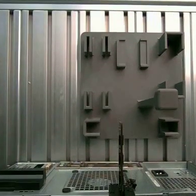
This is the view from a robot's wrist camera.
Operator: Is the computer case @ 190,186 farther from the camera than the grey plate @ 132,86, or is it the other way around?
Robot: the grey plate
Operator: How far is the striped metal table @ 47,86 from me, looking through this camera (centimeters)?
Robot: 41.6 centimeters
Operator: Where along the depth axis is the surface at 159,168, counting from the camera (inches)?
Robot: 15.2 inches
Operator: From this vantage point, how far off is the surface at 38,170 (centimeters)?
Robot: 27.2 centimeters
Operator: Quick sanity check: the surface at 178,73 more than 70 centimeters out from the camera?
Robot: no
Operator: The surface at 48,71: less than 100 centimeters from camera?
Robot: yes
